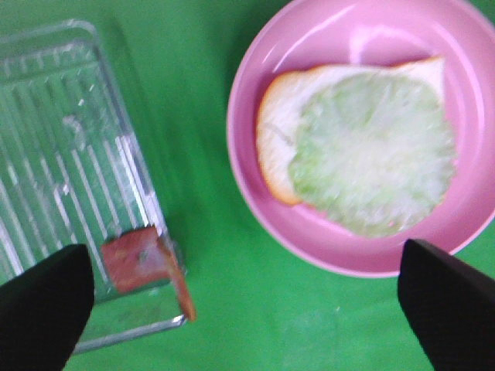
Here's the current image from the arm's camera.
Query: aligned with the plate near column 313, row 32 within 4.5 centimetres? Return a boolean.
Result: false
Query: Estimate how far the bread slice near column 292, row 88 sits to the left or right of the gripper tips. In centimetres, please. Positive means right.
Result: 3.2
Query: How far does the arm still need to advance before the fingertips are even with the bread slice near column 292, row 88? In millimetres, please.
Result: 145
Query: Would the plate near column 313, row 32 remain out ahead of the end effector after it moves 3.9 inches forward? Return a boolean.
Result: true
